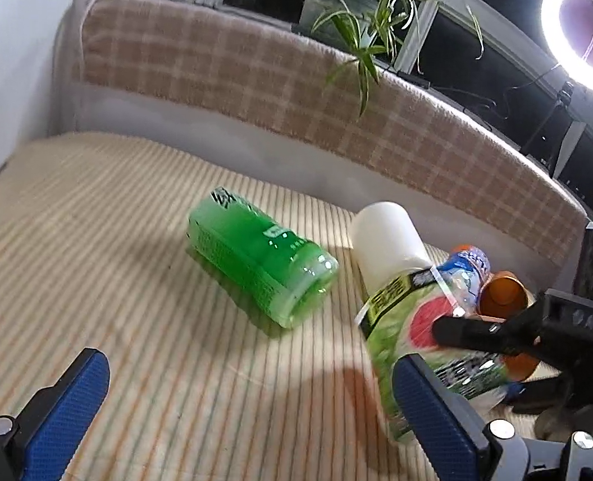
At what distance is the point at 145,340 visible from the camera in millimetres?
210

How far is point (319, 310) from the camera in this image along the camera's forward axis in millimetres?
306

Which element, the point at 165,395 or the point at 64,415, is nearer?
the point at 64,415

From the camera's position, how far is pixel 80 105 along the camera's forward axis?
16.10 inches

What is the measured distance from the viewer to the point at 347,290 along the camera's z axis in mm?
346

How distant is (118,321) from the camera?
211mm

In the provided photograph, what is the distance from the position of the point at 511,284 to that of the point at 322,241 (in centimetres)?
27.7

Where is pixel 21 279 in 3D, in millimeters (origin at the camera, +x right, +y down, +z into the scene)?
(-202, 27, 195)

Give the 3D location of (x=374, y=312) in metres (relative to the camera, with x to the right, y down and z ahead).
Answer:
(0.055, 0.049, 0.232)

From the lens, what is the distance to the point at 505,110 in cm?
118.1

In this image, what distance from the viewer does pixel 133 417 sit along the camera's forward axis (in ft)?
0.544

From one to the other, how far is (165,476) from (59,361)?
3.86 inches

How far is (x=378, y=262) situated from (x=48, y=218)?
31.2 cm

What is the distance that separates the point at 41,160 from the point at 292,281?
0.328m

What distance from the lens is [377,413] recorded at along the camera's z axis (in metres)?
0.240

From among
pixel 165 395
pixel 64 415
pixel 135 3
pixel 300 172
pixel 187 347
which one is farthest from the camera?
pixel 300 172

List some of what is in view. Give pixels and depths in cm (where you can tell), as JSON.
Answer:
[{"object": "white cup", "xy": [386, 239], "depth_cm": 33.4}, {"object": "clear green cup", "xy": [263, 262]}, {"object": "checked-cloth ledge", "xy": [246, 71], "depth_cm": 40.5}, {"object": "striped mat", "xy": [77, 295], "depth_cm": 21.1}]

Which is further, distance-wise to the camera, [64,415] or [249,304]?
[249,304]
